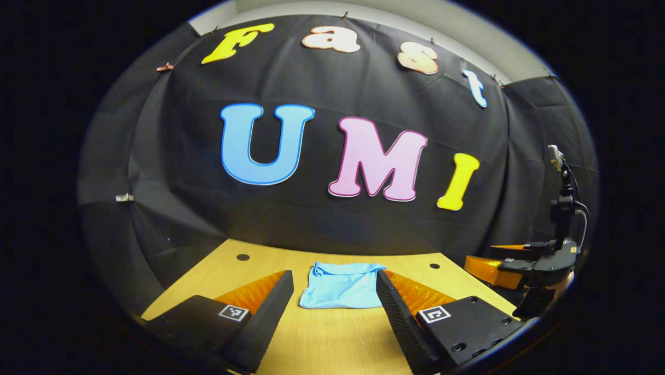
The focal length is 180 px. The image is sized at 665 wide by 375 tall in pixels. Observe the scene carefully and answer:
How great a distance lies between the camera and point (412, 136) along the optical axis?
58.0 centimetres

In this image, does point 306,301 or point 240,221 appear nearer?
point 306,301

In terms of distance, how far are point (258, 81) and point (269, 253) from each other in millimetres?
750

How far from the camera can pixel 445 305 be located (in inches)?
2.33

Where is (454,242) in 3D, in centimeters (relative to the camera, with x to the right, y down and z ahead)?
(61.6, 31.4, 70.5)

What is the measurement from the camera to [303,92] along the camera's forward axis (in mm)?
524

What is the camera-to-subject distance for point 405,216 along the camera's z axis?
0.654 m

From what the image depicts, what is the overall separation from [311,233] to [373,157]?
391 millimetres

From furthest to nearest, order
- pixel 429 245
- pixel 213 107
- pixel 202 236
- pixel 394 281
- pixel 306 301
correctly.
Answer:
pixel 429 245 → pixel 202 236 → pixel 213 107 → pixel 306 301 → pixel 394 281

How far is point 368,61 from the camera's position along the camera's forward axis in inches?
20.13

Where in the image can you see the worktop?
(337, 344)

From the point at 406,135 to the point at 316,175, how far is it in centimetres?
36.3

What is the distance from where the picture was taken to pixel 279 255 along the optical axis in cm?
64.0

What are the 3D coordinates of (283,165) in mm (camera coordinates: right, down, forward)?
(-161, -83, 567)

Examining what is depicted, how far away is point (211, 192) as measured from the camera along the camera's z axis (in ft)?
1.850

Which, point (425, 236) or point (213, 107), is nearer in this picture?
point (213, 107)

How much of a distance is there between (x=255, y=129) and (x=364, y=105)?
381mm

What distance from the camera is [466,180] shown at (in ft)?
2.066
